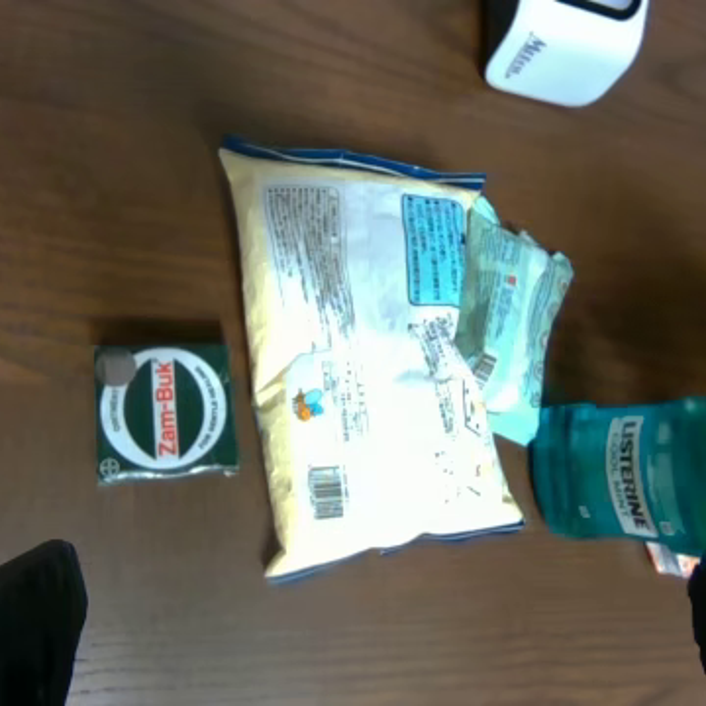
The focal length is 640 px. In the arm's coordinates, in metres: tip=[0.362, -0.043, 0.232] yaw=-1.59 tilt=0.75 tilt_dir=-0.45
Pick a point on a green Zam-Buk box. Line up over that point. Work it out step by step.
Green Zam-Buk box: pixel (165, 383)
Where the gripper would land: (203, 514)
Offset right in the picture ~ -0.023 m
Offset up in the picture ~ 0.060 m
Picture right, in the arm's axes = (cos(yaw), sin(yaw)) = (cos(-1.59), sin(-1.59)) = (-0.019, -1.000)
Picture up, in the arm's axes = (-sin(yaw), cos(yaw)) = (1.000, -0.019)
Move = offset right * picture right + offset up * picture up = -0.023 * (-0.019, -1.000) + 0.060 * (1.000, -0.019) = (0.060, 0.022) m
Goal = tip + move = (0.362, -0.043) + (0.060, 0.022) = (0.422, -0.021) m
Length of the move = sqrt(0.060**2 + 0.022**2) = 0.064 m
Lined up before moving (within 0.02 m)? 0.064 >= 0.02, so no
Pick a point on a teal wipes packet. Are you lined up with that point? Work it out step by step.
Teal wipes packet: pixel (518, 277)
Where the gripper would land: (203, 514)
Offset right in the picture ~ 0.161 m
Offset up in the picture ~ 0.131 m
Picture right, in the arm's axes = (cos(yaw), sin(yaw)) = (cos(-1.59), sin(-1.59)) = (-0.019, -1.000)
Picture up, in the arm's axes = (-sin(yaw), cos(yaw)) = (1.000, -0.019)
Move = offset right * picture right + offset up * picture up = 0.161 * (-0.019, -1.000) + 0.131 * (1.000, -0.019) = (0.128, -0.163) m
Goal = tip + move = (0.362, -0.043) + (0.128, -0.163) = (0.490, -0.206) m
Length of the move = sqrt(0.128**2 + (-0.163)**2) = 0.207 m
Lined up (within 0.02 m)? 0.207 >= 0.02, so no
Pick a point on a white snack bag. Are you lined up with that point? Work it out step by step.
White snack bag: pixel (373, 430)
Where the gripper would land: (203, 514)
Offset right in the picture ~ 0.072 m
Offset up in the picture ~ 0.041 m
Picture right, in the arm's axes = (cos(yaw), sin(yaw)) = (cos(-1.59), sin(-1.59)) = (-0.019, -1.000)
Picture up, in the arm's axes = (-sin(yaw), cos(yaw)) = (1.000, -0.019)
Move = offset right * picture right + offset up * picture up = 0.072 * (-0.019, -1.000) + 0.041 * (1.000, -0.019) = (0.040, -0.073) m
Goal = tip + move = (0.362, -0.043) + (0.040, -0.073) = (0.402, -0.116) m
Length of the move = sqrt(0.040**2 + (-0.073)**2) = 0.083 m
Lined up (within 0.02 m)? 0.083 >= 0.02, so no
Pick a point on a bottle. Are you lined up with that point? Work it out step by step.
Bottle: pixel (632, 463)
Where the gripper would land: (203, 514)
Offset right in the picture ~ 0.186 m
Offset up in the picture ~ 0.026 m
Picture right, in the arm's axes = (cos(yaw), sin(yaw)) = (cos(-1.59), sin(-1.59)) = (-0.019, -1.000)
Picture up, in the arm's axes = (-sin(yaw), cos(yaw)) = (1.000, -0.019)
Move = offset right * picture right + offset up * picture up = 0.186 * (-0.019, -1.000) + 0.026 * (1.000, -0.019) = (0.022, -0.186) m
Goal = tip + move = (0.362, -0.043) + (0.022, -0.186) = (0.384, -0.229) m
Length of the move = sqrt(0.022**2 + (-0.186)**2) = 0.187 m
Lined up (within 0.02 m)? 0.187 >= 0.02, so no
